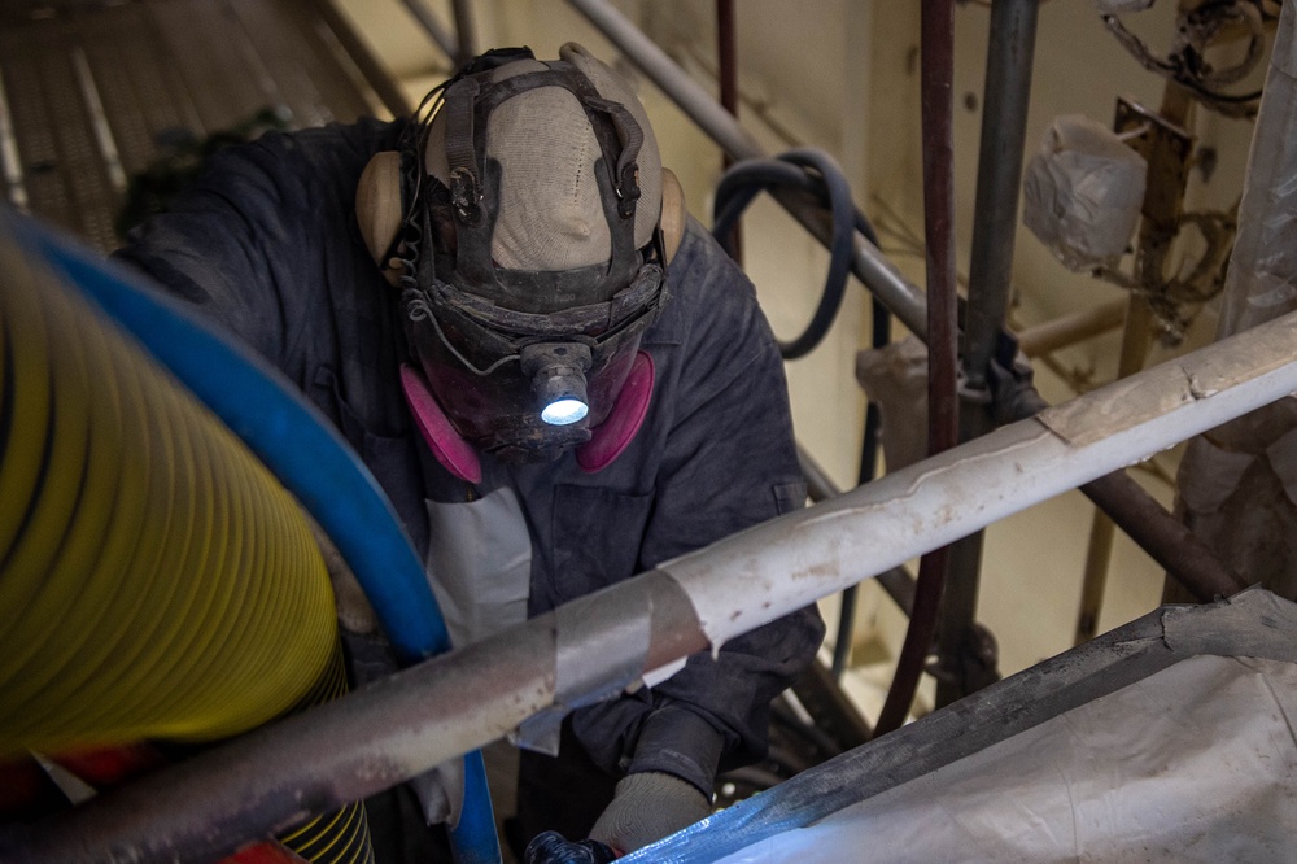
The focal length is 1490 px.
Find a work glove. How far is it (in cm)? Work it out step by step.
Pixel: (649, 811)
Opposite edges: (590, 833), (699, 792)
Size in pixels = √((699 − 590)² + (833 − 792)²) = 116 px
Actual size ≈ 10.0 cm
Distance from the camera = focal length × actual size / size in pixels = 1490 × 10.0 / 116 = 128.4 cm
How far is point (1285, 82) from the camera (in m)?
1.241
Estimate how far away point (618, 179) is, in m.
1.232
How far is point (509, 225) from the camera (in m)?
1.213
